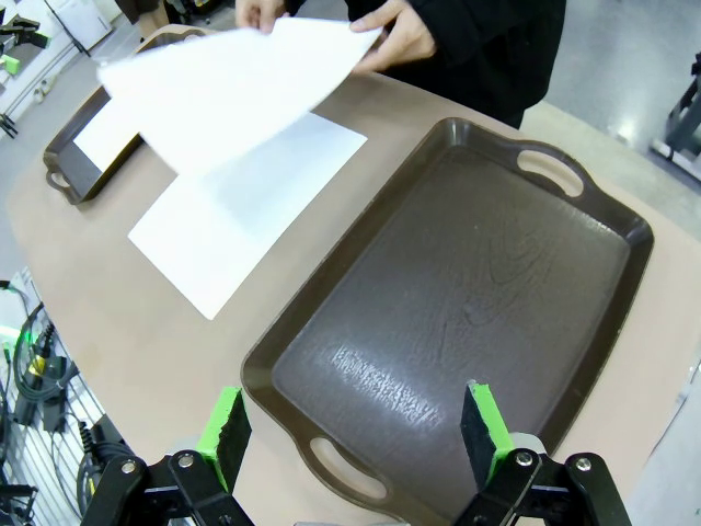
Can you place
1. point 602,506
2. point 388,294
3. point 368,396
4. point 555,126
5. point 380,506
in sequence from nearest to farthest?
point 602,506, point 380,506, point 368,396, point 388,294, point 555,126

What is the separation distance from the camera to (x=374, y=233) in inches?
16.59

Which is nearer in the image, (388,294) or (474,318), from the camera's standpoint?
(474,318)

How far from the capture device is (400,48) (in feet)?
1.216

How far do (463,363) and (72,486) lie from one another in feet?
2.315

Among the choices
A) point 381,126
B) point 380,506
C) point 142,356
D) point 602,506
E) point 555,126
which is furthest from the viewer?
point 555,126

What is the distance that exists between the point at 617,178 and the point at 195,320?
1634 millimetres

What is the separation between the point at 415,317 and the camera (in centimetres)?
38.0

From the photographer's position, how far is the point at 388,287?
1.306 ft

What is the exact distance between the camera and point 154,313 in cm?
44.7

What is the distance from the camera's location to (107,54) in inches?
99.95

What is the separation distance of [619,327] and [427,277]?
0.200 m

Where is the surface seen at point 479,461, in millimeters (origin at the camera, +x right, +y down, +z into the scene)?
(38, 57, 106)

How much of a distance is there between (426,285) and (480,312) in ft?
0.198

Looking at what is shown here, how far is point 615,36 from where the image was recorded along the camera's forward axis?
1.699 meters

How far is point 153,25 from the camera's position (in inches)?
63.56

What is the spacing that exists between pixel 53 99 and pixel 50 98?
0.268ft

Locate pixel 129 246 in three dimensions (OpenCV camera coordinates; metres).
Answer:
(-0.314, -0.038, 0.498)

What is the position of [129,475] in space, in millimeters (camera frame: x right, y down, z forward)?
(-56, 51, 79)

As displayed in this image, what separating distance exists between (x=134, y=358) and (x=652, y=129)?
213.9cm

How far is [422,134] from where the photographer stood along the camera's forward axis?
472 millimetres

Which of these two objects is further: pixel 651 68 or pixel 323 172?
pixel 651 68

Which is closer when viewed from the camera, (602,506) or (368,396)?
(602,506)
